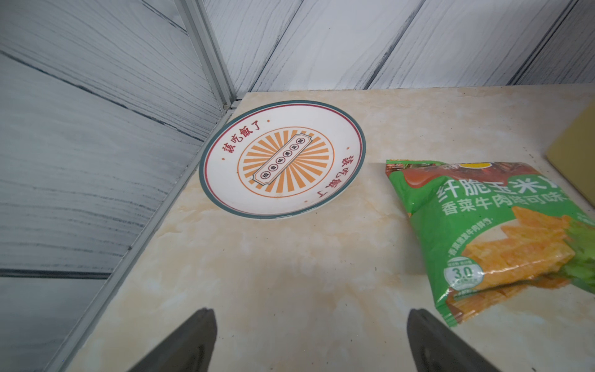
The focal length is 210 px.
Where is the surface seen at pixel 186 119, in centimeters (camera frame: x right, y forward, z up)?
(-20.4, 36.0, 12.6)

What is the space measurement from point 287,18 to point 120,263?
0.382 metres

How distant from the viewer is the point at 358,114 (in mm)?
307

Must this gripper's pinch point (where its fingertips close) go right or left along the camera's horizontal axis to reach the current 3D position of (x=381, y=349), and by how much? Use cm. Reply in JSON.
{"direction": "right", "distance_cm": 5.3}

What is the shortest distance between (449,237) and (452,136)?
176 mm

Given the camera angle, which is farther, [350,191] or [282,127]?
[282,127]

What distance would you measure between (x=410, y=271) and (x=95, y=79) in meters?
0.386

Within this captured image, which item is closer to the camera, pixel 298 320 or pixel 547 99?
pixel 298 320

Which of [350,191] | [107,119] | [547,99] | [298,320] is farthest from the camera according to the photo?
[547,99]

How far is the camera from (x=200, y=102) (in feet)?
1.231

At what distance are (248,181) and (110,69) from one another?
0.216 meters

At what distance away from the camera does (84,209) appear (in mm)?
229

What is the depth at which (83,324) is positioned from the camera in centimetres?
18.2

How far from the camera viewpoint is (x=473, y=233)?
137mm

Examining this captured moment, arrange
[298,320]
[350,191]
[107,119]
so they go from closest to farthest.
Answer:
[298,320] < [350,191] < [107,119]

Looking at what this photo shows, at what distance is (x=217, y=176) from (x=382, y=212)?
0.187 m

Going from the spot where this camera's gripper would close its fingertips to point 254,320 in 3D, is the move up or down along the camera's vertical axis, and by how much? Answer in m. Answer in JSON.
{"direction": "down", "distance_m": 0.041}

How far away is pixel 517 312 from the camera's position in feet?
0.484

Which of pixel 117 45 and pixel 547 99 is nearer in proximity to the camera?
pixel 117 45

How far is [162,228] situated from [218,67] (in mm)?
278

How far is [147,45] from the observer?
290 millimetres

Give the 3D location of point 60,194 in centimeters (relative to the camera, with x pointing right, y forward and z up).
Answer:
(-25.1, 21.4, 0.3)

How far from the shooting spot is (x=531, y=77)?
32.0 cm

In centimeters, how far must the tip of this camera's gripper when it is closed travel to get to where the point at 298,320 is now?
7.6

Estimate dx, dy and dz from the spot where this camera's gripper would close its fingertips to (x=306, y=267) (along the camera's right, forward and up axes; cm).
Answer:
(0.2, 8.8, -0.8)

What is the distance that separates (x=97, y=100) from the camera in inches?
9.65

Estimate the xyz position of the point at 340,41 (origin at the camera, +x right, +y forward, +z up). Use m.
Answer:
(0.057, 0.331, 0.233)
